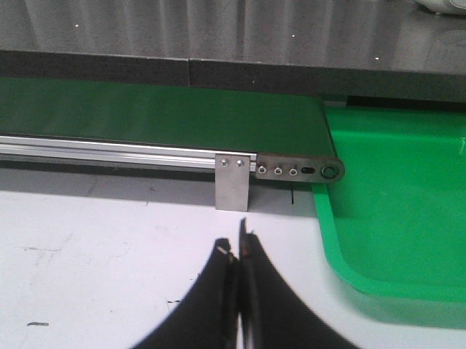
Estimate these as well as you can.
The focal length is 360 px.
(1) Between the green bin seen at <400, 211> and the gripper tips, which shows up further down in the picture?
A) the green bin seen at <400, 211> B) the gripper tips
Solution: B)
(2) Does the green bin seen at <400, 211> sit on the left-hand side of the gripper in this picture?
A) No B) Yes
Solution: A)
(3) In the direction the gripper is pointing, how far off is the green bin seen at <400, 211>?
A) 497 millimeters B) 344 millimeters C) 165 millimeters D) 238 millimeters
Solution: D)
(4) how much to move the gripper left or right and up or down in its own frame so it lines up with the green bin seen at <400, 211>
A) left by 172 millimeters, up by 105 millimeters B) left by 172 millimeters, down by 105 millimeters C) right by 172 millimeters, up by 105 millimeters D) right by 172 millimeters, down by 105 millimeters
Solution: D)
